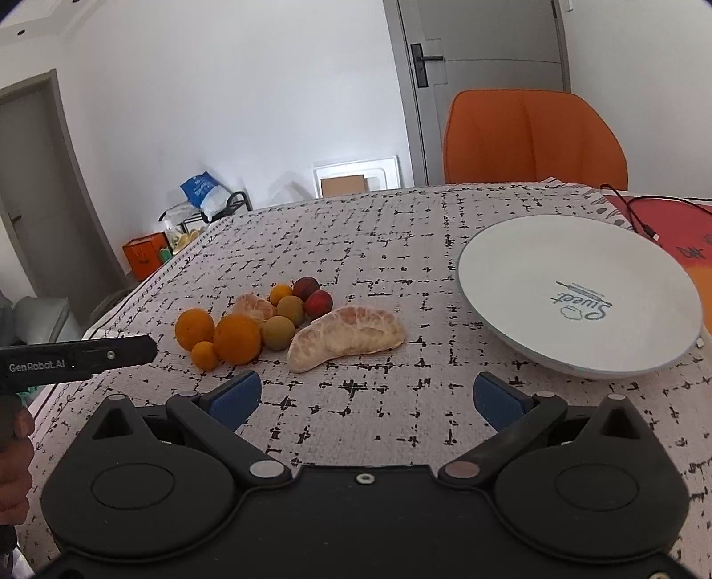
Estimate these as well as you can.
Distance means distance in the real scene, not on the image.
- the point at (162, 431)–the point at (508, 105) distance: 0.84 metres
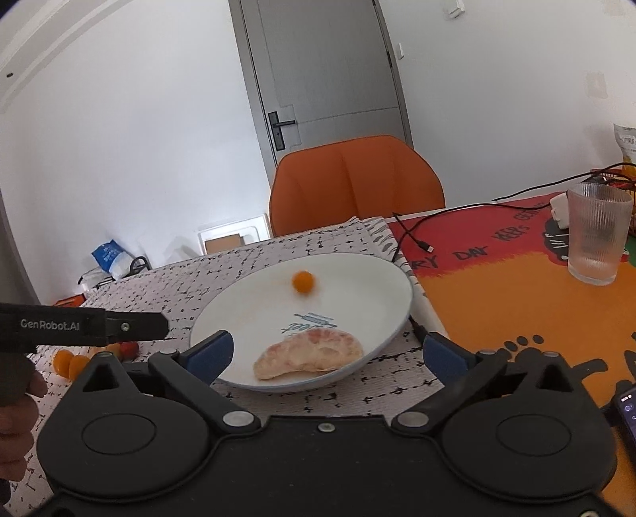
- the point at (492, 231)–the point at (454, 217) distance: 0.10 metres
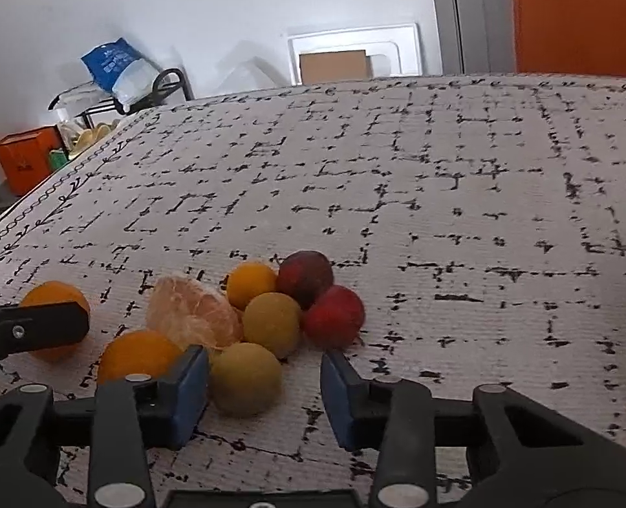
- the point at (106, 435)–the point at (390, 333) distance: 0.14 metres
